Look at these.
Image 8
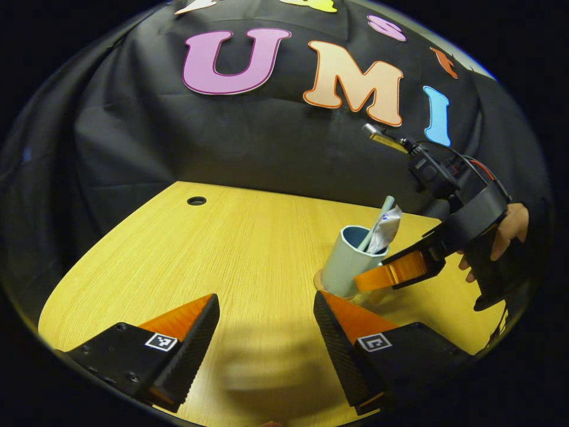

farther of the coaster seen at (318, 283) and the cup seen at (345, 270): coaster
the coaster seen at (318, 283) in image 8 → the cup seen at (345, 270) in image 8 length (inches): 2.7
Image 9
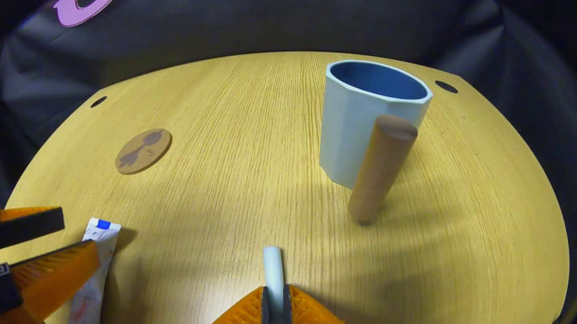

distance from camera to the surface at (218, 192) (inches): 7.4
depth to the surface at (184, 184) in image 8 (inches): 20.9
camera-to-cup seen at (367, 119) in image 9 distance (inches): 5.0
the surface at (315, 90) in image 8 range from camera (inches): 16.3
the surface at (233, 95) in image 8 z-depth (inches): 15.9
